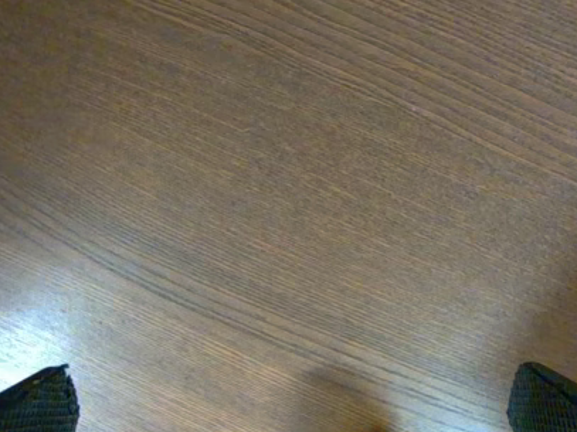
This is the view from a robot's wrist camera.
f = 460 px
The distance from the camera to the surface at (x=315, y=302) is 28.5 centimetres.
In camera coordinates, the surface at (x=434, y=249) has a depth of 27.0 centimetres.
The distance between the lens and the surface at (x=309, y=3) is 26.4 centimetres.
The range from the camera to the surface at (x=272, y=316) is 29.0 centimetres.
A straight line from the surface at (x=295, y=316) to the surface at (x=315, y=191) would be 7.9 centimetres long.
distance from the surface at (x=272, y=316) to the surface at (x=309, y=3) is roughly 18.8 centimetres
